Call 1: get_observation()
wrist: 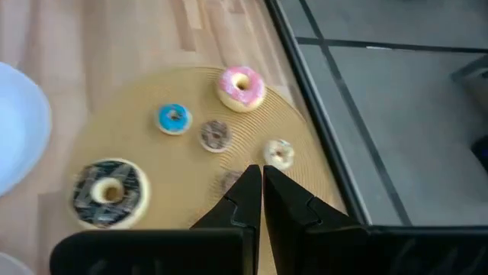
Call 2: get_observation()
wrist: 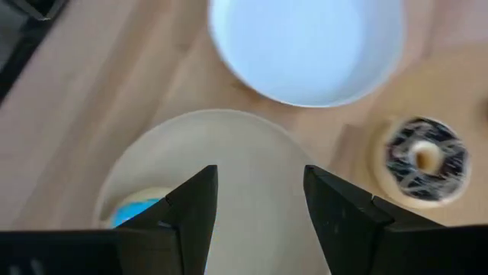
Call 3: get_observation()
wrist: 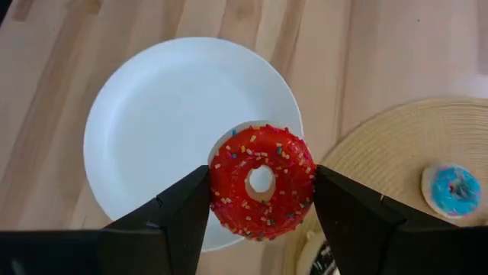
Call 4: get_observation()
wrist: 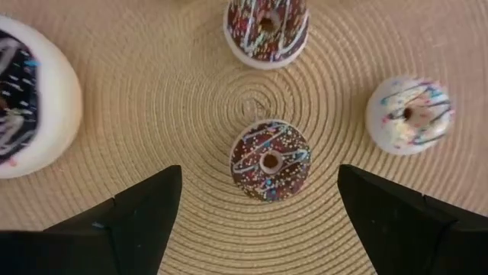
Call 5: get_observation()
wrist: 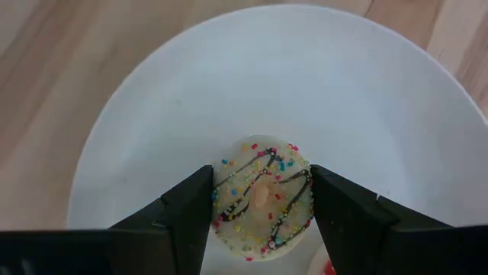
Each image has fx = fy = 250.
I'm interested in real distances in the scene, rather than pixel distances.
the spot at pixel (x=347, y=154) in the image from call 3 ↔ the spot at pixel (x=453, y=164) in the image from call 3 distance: 3.8 in
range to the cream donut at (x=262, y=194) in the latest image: 3.7 in
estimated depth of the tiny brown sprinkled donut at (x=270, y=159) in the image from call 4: 5.8 in
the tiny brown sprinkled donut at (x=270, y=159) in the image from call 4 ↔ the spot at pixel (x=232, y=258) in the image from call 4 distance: 2.9 in
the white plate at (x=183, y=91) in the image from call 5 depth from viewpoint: 5.0 in
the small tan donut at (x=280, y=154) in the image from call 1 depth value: 15.2 in
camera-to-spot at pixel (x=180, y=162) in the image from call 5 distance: 4.9 in
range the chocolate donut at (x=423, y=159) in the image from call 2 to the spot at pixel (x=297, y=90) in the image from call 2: 5.1 in
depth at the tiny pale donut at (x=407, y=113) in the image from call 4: 5.9 in
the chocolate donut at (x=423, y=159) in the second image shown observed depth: 8.7 in
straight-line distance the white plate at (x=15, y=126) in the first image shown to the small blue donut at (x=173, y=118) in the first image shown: 7.2 in
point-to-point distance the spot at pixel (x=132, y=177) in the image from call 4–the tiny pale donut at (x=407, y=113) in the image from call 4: 6.9 in
